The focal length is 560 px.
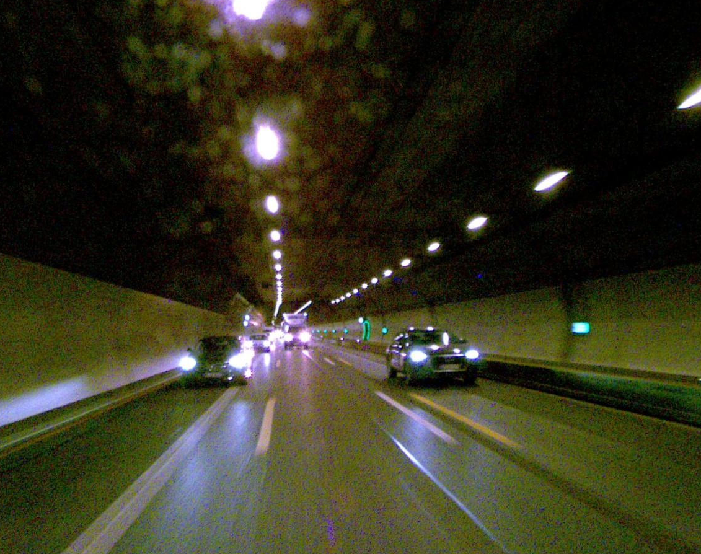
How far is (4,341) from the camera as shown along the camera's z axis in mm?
9564

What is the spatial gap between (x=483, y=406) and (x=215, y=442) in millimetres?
5898

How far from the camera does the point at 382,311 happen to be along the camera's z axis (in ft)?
201

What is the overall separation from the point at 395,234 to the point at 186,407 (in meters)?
12.1

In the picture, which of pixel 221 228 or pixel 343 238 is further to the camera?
pixel 343 238

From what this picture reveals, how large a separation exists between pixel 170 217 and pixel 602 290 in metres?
14.2

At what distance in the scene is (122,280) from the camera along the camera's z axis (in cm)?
1618

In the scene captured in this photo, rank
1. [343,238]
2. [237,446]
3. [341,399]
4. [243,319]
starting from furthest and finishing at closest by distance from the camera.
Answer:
[243,319]
[343,238]
[341,399]
[237,446]

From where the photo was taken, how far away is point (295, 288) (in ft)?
163

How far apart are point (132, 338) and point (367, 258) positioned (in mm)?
14034

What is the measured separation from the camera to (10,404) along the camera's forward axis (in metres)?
9.23

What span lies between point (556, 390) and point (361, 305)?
5972cm

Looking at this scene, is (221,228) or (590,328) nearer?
(221,228)

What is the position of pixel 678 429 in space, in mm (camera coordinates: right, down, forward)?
(4786, 2267, 8595)

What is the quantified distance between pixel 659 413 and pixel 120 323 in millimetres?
14080

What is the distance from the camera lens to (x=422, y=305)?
43.8m

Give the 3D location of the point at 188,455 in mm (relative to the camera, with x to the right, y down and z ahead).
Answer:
(-2244, 2443, 7356)

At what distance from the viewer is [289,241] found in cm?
2258

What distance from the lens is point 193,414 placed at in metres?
11.1

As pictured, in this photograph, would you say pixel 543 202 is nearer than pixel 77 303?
No

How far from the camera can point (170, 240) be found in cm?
1873

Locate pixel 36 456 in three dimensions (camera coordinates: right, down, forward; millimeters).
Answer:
(-4492, 2525, 7434)

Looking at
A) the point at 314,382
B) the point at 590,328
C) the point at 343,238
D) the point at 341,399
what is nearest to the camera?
the point at 341,399
